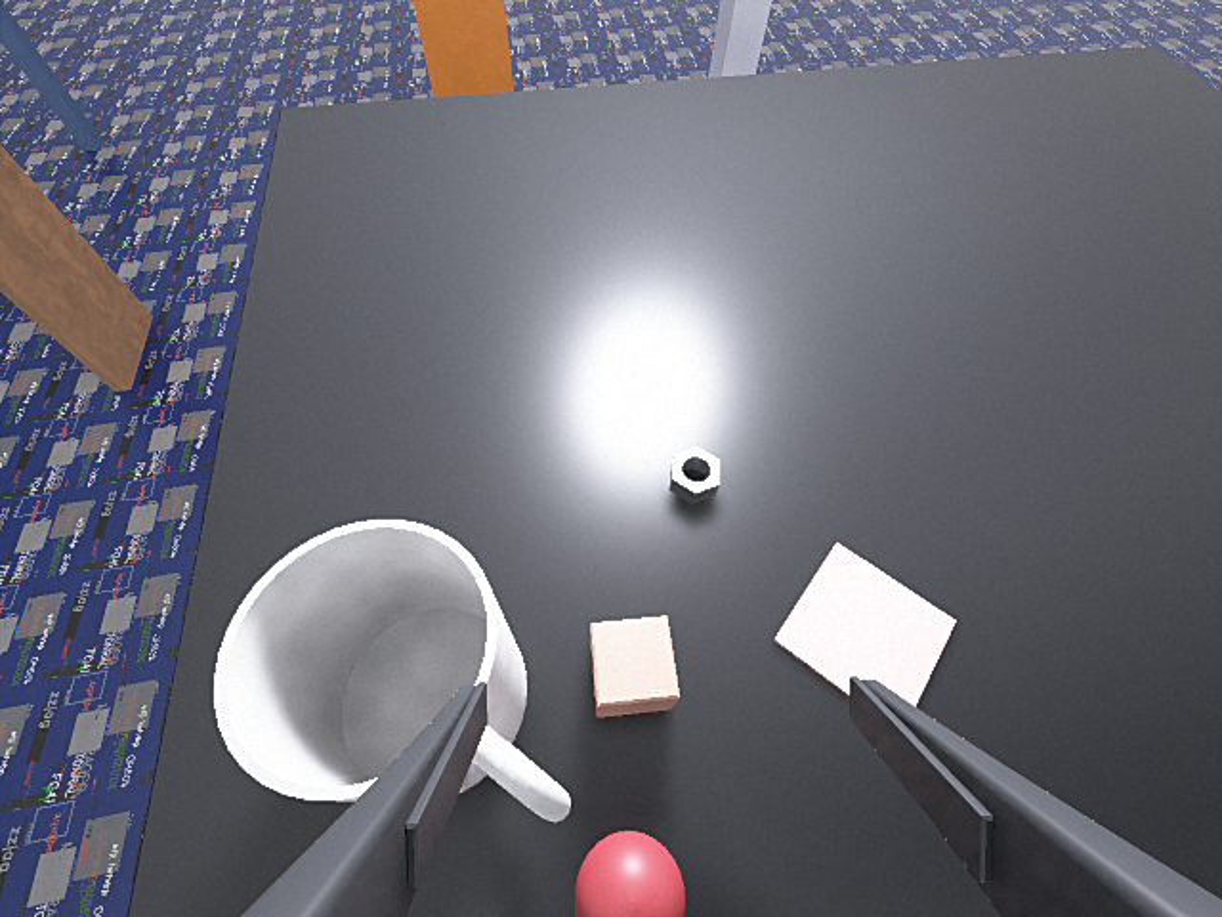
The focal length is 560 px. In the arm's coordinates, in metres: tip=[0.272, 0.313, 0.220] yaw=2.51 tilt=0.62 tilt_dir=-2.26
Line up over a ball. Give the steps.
Ball: pixel (629, 879)
Spot straight below the gripper: (626, 759)
Error right in the picture ~ -0.002 m
Error up in the picture ~ -0.038 m
Picture right, in the arm's axes = (cos(yaw), sin(yaw)) = (cos(2.51), sin(2.51)) = (-0.807, 0.590)
Picture up, in the arm's axes = (-sin(yaw), cos(yaw)) = (-0.590, -0.807)
Move = error right * picture right + error up * picture up = -0.002 * (-0.807, 0.590) + (-0.038) * (-0.590, -0.807) = (0.024, 0.029) m
New position = tip + move = (0.272, 0.313) + (0.024, 0.029) = (0.296, 0.342) m
Distance to move = sqrt(0.024**2 + 0.029**2) = 0.038 m
Already lined up (within 0.02 m)? 0.038 >= 0.02, so no
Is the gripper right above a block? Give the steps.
Block: pixel (632, 667)
Spot straight below the gripper: (626, 759)
Error right in the picture ~ 0.002 m
Error up in the picture ~ 0.031 m
Picture right, in the arm's axes = (cos(yaw), sin(yaw)) = (cos(2.51), sin(2.51)) = (-0.807, 0.590)
Picture up, in the arm's axes = (-sin(yaw), cos(yaw)) = (-0.590, -0.807)
Move = error right * picture right + error up * picture up = 0.002 * (-0.807, 0.590) + 0.031 * (-0.590, -0.807) = (-0.020, -0.024) m
New position = tip + move = (0.272, 0.313) + (-0.020, -0.024) = (0.252, 0.289) m
Distance to move = sqrt((-0.020)**2 + (-0.024)**2) = 0.031 m
Lined up (within 0.02 m)? 0.031 >= 0.02, so no
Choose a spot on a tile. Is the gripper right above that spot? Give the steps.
Tile: pixel (865, 627)
Spot straight below the gripper: (626, 759)
Error right in the picture ~ 0.118 m
Error up in the picture ~ 0.055 m
Picture right, in the arm's axes = (cos(yaw), sin(yaw)) = (cos(2.51), sin(2.51)) = (-0.807, 0.590)
Picture up, in the arm's axes = (-sin(yaw), cos(yaw)) = (-0.590, -0.807)
Move = error right * picture right + error up * picture up = 0.118 * (-0.807, 0.590) + 0.055 * (-0.590, -0.807) = (-0.128, 0.025) m
New position = tip + move = (0.272, 0.313) + (-0.128, 0.025) = (0.144, 0.338) m
Distance to move = sqrt((-0.128)**2 + 0.025**2) = 0.130 m
Lined up (within 0.02 m)? 0.130 >= 0.02, so no
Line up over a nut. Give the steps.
Nut: pixel (699, 465)
Spot straight below the gripper: (626, 759)
Error right in the picture ~ 0.045 m
Error up in the picture ~ 0.145 m
Picture right, in the arm's axes = (cos(yaw), sin(yaw)) = (cos(2.51), sin(2.51)) = (-0.807, 0.590)
Picture up, in the arm's axes = (-sin(yaw), cos(yaw)) = (-0.590, -0.807)
Move = error right * picture right + error up * picture up = 0.045 * (-0.807, 0.590) + 0.145 * (-0.590, -0.807) = (-0.122, -0.090) m
New position = tip + move = (0.272, 0.313) + (-0.122, -0.090) = (0.150, 0.223) m
Distance to move = sqrt((-0.122)**2 + (-0.090)**2) = 0.152 m
Already lined up (within 0.02 m)? 0.152 >= 0.02, so no
